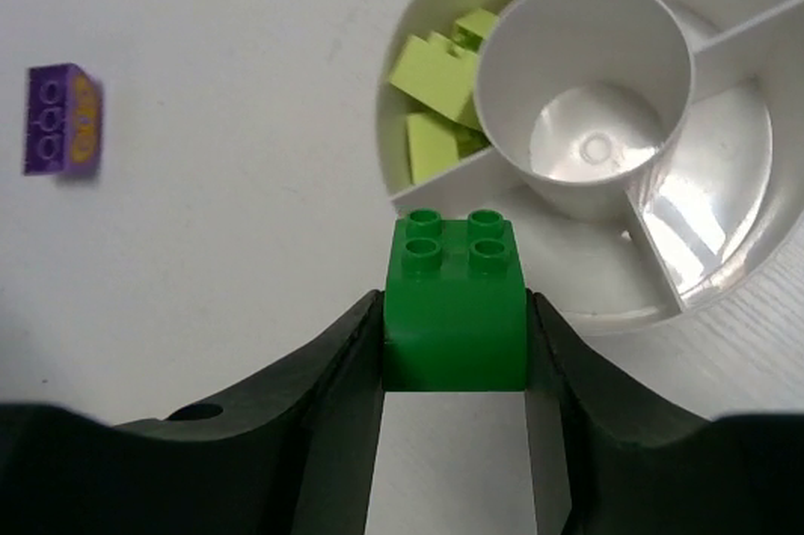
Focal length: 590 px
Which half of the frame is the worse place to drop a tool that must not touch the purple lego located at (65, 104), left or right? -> left
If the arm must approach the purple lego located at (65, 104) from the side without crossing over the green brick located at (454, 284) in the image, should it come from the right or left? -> left
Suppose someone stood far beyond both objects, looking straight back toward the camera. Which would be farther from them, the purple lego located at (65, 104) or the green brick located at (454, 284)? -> the green brick
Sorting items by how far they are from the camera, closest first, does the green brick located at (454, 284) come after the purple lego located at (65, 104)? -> no
